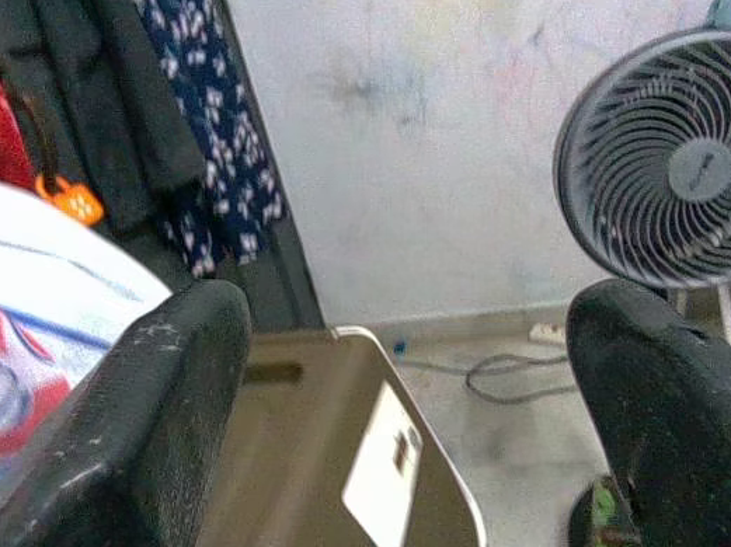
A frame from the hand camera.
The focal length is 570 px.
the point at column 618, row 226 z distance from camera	59.9 cm
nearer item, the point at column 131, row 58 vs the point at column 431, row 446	The point at column 431, row 446
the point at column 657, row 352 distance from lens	7.3 cm
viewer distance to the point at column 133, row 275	36.4 cm
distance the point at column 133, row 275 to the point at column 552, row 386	110.0 cm
